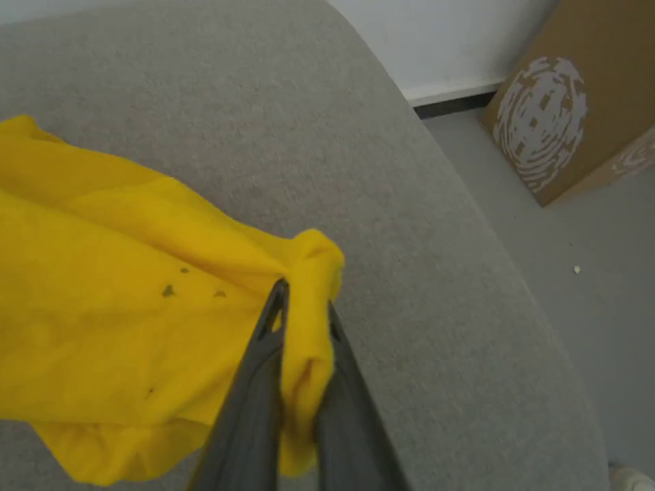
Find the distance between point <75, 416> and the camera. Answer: 5.0 inches
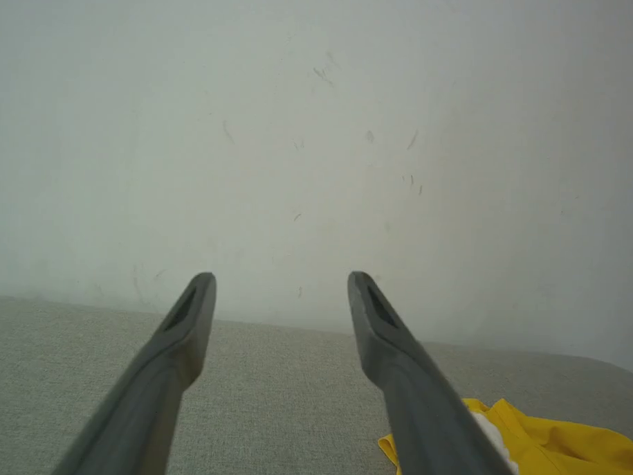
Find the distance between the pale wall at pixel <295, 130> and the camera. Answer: 18.6 inches
